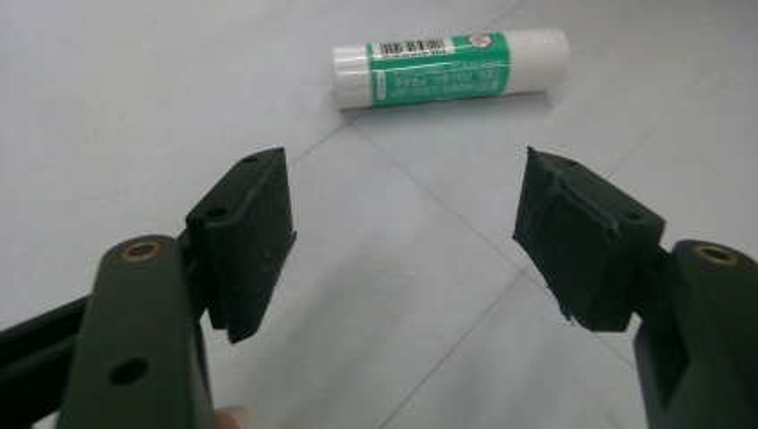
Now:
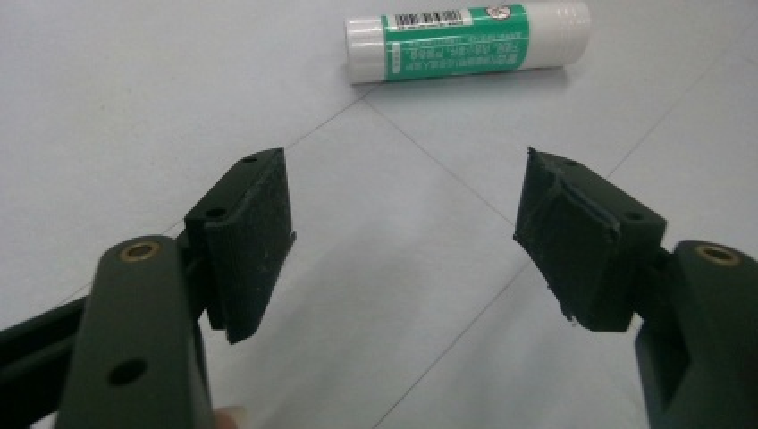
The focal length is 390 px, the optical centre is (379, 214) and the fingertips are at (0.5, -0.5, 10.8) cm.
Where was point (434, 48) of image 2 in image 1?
[418, 75]
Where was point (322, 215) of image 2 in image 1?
[310, 240]
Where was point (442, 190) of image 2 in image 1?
[428, 215]
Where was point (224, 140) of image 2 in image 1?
[213, 166]
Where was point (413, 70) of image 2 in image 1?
[399, 96]
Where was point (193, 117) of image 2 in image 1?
[184, 142]
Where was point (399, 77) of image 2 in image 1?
[386, 103]
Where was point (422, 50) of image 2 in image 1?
[407, 78]
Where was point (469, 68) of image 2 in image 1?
[453, 94]
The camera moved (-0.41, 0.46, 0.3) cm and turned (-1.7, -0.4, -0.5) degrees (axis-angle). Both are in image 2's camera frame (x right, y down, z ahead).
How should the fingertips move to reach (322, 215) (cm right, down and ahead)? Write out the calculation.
In image 1: (310, 240)
Lens distortion: small
Corrected for the turn = (310, 240) rotated by (1.7, 0.4, 0.5) degrees = (313, 228)
Parallax in y = 228 − 215 = 13 px
Pixels from centre = 228 − 214 = 14 px
Depth = (focal length × move down − pixels from centre × move ahead) / parallax = (390 × 0.46 − 14 × 0.3) / 13 = (179.4 − 4.2) / 13 = 175.2 / 13 = 13.5 cm
Right of the camera = (x − centre x) × depth / focal length = (322 − 379) × 13.5 / 390 = -2.0 cm
Down from the camera = (y − centre y) × depth / focal length = (215 − 214) × 13.5 / 390 = 0.0 cm
From the fingertips = (right, down, depth) − fingertips = (-2.0, 0.0, 13.5) − (0.5, -0.5, 10.8) = (-2.5, 0.5, 2.7) cm
Is that point where the fingertips would close? no
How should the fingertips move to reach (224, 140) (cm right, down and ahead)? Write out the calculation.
In image 1: (213, 166)
Lens distortion: small
Corrected for the turn = (213, 166) rotated by (1.7, 0.4, 0.5) degrees = (216, 153)
Parallax in y = 153 − 140 = 13 px
Pixels from centre = 153 − 214 = -61 px
Depth = (focal length × move down − pixels from centre × move ahead) / parallax = (390 × 0.46 − (-61) × 0.3) / 13 = (179.4 − (-18.3)) / 13 = 197.7 / 13 = 15.2 cm
Right of the camera = (x − centre x) × depth / focal length = (224 − 379) × 15.2 / 390 = -6.0 cm
Down from the camera = (y − centre y) × depth / focal length = (140 − 214) × 15.2 / 390 = -2.9 cm
From the fingertips = (right, down, depth) − fingertips = (-6.0, -2.9, 15.2) − (0.5, -0.5, 10.8) = (-6.5, -2.4, 4.4) cm
Is that point where the fingertips would close? no
